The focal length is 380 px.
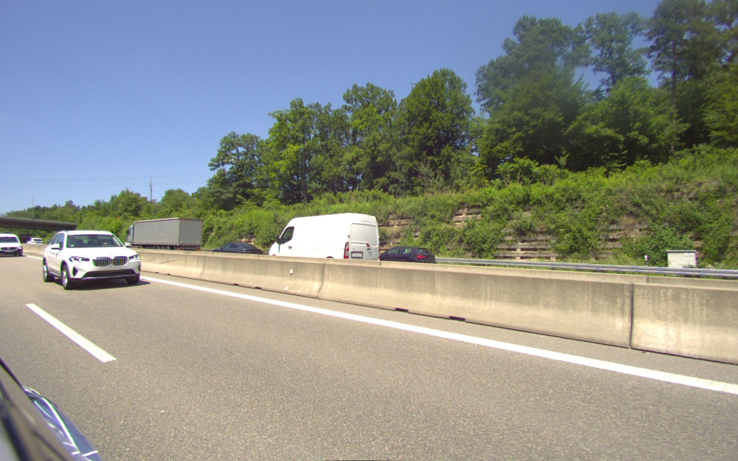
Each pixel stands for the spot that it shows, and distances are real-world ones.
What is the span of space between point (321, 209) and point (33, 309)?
3640 centimetres

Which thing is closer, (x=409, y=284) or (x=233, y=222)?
(x=409, y=284)

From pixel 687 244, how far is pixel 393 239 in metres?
19.5

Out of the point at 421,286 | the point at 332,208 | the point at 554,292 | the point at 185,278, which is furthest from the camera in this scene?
the point at 332,208

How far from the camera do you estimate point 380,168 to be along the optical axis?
62.4 metres

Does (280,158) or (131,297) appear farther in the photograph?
(280,158)

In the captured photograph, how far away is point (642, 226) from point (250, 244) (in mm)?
43742

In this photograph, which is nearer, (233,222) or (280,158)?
(233,222)

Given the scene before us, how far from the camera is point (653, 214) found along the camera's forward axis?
23.5 meters

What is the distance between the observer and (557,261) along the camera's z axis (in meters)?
26.5

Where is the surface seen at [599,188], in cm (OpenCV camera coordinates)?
(1603, -268, 2610)

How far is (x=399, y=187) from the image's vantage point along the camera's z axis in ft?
175

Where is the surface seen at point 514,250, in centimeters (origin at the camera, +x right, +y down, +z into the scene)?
(1138, 153, 2896)

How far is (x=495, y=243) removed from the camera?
29534 millimetres

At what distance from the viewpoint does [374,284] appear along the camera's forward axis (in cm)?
790

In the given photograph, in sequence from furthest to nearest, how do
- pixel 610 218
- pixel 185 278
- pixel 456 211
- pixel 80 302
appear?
1. pixel 456 211
2. pixel 610 218
3. pixel 185 278
4. pixel 80 302

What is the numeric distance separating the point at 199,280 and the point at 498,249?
23309 mm

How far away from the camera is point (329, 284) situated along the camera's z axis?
8.77 meters

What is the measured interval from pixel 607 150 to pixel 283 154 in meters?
48.9

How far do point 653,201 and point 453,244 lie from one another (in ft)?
44.4

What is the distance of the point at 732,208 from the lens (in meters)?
21.1

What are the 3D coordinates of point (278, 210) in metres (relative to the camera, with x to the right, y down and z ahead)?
(-11.57, -2.54, 52.59)

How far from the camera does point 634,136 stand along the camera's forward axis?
38.8 metres
